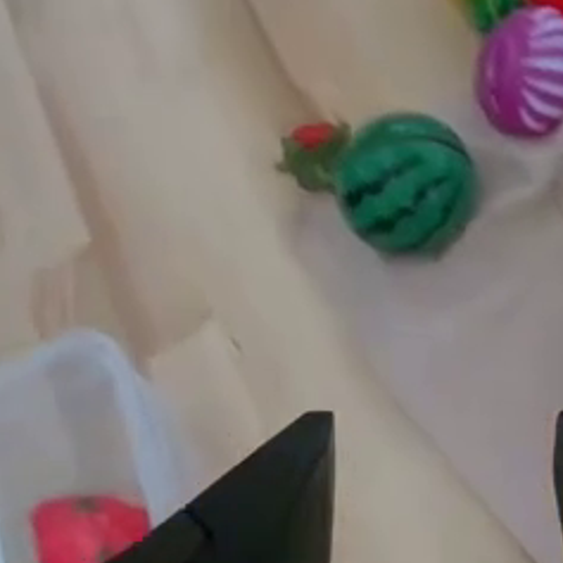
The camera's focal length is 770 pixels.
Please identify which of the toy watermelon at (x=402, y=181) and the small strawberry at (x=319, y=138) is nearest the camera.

the toy watermelon

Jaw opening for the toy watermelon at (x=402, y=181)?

55 mm

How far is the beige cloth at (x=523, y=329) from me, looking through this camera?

343 mm

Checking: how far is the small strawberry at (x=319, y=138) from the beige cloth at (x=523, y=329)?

133 mm

